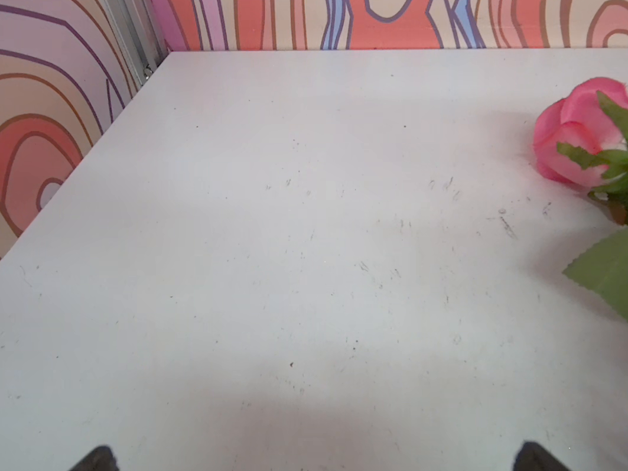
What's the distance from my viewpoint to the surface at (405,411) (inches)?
6.6in
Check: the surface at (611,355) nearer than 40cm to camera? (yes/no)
yes
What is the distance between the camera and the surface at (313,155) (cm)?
28.9cm
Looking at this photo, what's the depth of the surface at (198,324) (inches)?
8.1in
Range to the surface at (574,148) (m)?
0.218m
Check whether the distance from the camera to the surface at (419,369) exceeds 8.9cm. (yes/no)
yes
